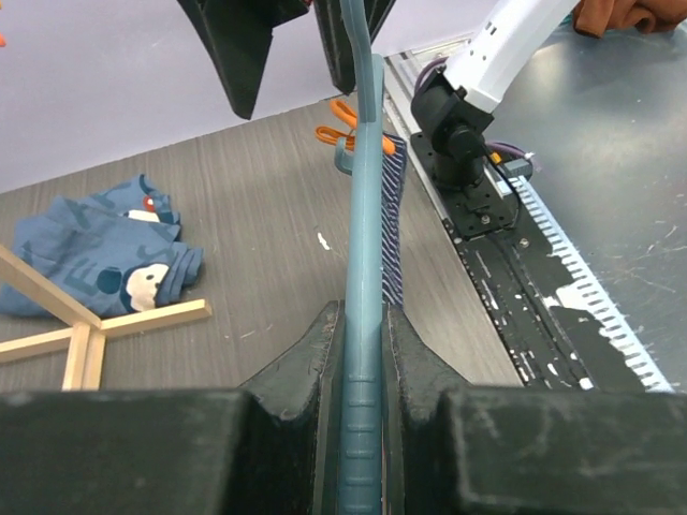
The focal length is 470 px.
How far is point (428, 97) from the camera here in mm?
518

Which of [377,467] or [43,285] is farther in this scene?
[43,285]

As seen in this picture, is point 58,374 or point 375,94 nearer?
point 375,94

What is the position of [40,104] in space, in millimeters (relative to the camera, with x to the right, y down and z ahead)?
(-456, -230, 717)

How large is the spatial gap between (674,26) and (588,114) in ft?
0.811

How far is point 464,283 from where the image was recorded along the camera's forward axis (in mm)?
537

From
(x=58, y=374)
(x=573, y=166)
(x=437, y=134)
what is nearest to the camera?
(x=437, y=134)

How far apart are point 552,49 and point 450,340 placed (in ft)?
1.815

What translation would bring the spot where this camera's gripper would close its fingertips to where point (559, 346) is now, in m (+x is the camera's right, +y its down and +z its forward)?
(0.223, 0.075, 0.327)

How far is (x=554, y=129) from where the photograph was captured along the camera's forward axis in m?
0.651

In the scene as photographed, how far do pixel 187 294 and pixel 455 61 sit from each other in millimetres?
419

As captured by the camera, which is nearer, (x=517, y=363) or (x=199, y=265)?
(x=517, y=363)

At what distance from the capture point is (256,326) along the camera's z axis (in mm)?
549

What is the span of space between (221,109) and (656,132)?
668 mm

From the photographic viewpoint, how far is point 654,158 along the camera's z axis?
23.29 inches

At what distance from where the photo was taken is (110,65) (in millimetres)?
700

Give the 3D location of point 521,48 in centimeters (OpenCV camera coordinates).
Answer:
(17.9, -20.9, 45.6)

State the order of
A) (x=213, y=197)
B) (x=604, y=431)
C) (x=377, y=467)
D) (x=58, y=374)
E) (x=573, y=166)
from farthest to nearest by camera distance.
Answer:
(x=213, y=197) → (x=573, y=166) → (x=58, y=374) → (x=377, y=467) → (x=604, y=431)

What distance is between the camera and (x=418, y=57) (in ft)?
2.620

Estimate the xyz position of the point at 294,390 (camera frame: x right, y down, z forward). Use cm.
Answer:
(-0.8, 2.3, 8.0)

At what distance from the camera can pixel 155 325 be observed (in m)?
0.563

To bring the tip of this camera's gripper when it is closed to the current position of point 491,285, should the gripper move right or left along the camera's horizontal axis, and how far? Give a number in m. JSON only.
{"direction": "right", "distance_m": 0.166}

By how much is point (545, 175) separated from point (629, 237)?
133mm

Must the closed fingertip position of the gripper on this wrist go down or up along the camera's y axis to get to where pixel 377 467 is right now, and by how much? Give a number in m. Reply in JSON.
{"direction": "down", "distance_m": 0.030}

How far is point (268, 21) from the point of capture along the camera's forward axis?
33.6 cm

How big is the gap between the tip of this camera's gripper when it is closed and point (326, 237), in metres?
0.460

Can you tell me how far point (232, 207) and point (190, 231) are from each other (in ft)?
0.215
